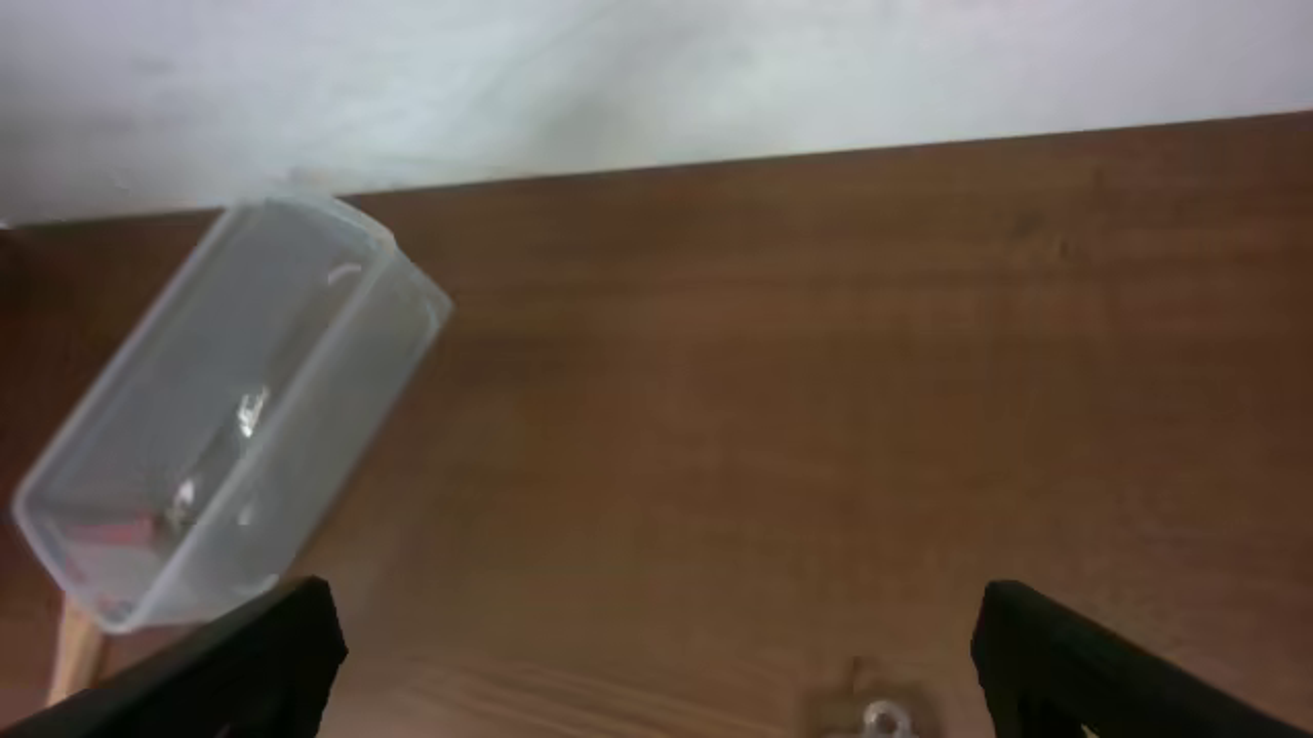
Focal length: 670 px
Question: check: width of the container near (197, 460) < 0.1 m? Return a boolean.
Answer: false

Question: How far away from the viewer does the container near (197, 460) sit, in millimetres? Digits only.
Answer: 582

